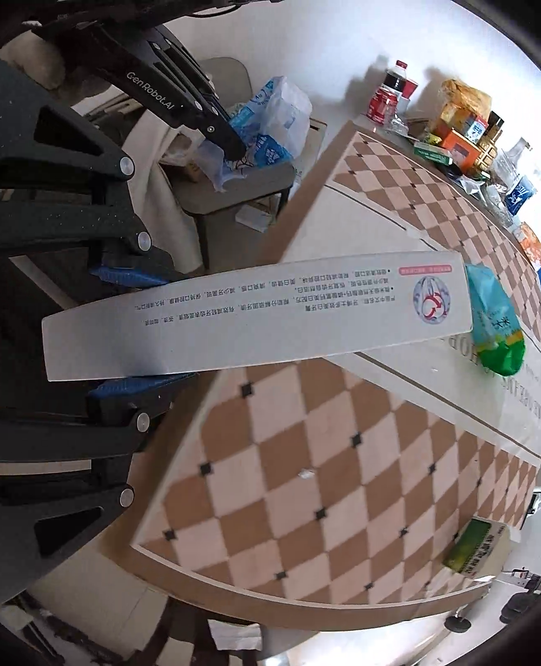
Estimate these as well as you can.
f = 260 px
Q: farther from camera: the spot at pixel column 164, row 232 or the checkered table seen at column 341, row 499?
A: spot at pixel column 164, row 232
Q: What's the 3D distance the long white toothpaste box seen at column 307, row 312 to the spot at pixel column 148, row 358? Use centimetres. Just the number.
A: 6.7
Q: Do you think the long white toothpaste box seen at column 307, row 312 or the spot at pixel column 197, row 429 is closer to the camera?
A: long white toothpaste box seen at column 307, row 312
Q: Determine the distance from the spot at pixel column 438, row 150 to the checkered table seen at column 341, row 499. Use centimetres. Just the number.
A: 74.6
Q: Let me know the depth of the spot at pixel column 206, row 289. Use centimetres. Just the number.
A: 9.9
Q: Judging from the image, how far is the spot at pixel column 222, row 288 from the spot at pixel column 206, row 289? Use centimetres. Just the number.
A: 0.6
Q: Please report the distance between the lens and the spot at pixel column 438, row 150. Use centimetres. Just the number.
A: 40.1
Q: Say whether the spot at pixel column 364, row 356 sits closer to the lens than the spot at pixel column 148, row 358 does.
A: no
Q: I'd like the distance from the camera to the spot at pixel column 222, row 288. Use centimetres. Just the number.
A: 9.9
